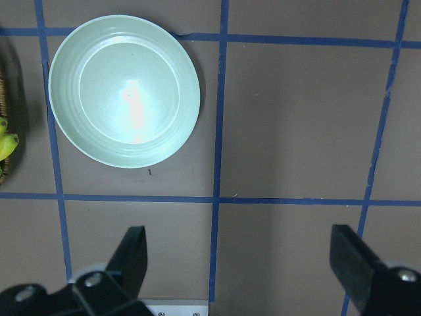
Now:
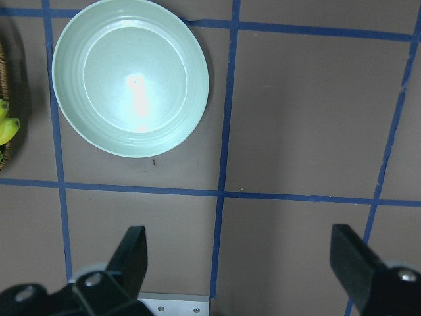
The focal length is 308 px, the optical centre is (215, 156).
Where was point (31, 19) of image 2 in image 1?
[27, 38]
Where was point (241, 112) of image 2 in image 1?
[232, 120]
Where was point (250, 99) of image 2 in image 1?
[241, 107]
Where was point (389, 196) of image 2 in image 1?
[379, 197]
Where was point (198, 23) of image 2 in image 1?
[188, 37]
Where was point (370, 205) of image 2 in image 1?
[361, 206]
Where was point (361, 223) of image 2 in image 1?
[354, 224]
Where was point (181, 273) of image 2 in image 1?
[180, 279]
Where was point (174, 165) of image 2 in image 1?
[170, 174]
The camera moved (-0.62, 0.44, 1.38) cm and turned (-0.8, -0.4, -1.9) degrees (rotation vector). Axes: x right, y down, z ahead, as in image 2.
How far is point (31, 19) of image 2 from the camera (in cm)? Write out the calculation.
Match in image 1: (27, 38)
Lens distortion: small
With the camera's turn undone = (27, 38) rotated by (0.8, 0.4, 1.9) degrees = (33, 27)
Disparity in y = 27 - 19 = 8 px, too small to triangulate
Estimated depth ≈ 38.7 cm
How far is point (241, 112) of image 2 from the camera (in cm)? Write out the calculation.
Match in image 1: (232, 120)
Lens distortion: small
With the camera's turn undone = (232, 120) rotated by (0.8, 0.4, 1.9) degrees = (235, 116)
Disparity in x = 235 - 241 = -6 px, too small to triangulate
Estimated depth ≈ 42.8 cm
